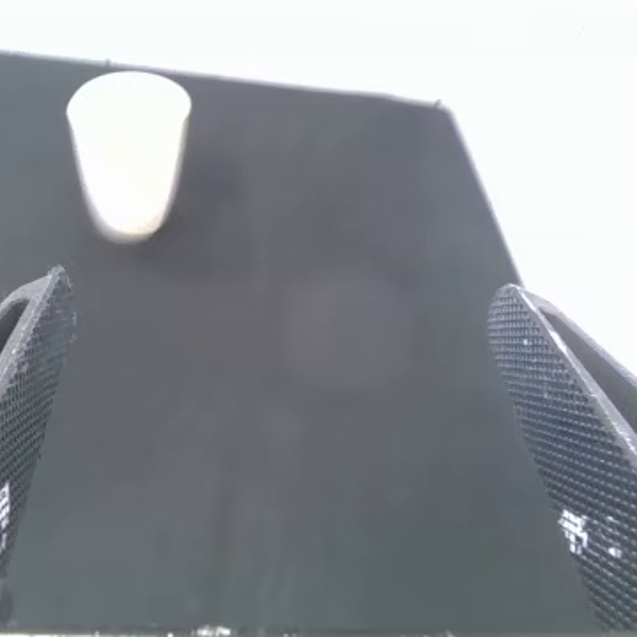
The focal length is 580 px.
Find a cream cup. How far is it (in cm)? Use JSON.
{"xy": [128, 151], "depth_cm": 38.9}
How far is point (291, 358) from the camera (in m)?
0.40
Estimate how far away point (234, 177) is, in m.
0.54
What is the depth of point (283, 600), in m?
0.30
